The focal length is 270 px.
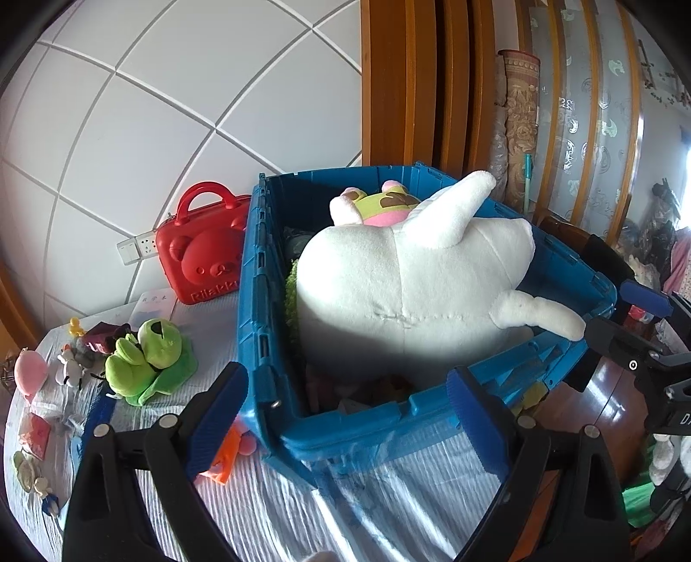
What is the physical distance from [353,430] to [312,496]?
299 mm

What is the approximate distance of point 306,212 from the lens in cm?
61.7

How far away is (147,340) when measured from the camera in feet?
1.336

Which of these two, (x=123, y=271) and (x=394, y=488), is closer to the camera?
(x=394, y=488)

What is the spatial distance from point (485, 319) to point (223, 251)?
0.579 meters

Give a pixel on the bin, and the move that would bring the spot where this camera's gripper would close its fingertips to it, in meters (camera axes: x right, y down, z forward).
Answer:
[259,277], offset (-0.074, -0.048, 0.092)

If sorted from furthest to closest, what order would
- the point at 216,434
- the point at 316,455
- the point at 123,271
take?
the point at 123,271 → the point at 316,455 → the point at 216,434

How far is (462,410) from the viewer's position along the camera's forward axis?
0.304 feet

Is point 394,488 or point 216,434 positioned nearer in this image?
point 216,434

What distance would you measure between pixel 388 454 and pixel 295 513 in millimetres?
183

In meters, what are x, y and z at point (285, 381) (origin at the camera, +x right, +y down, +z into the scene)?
(-0.037, 0.055, 0.156)

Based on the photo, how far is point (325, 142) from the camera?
73.2cm

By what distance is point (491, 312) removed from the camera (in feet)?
0.631

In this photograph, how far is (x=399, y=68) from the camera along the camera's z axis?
552 millimetres

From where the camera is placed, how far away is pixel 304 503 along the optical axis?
0.995 ft

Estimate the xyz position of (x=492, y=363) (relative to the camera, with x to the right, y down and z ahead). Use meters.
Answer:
(0.103, 0.049, 0.160)

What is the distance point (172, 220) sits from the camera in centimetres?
53.7

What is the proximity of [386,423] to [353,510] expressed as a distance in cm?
29.3
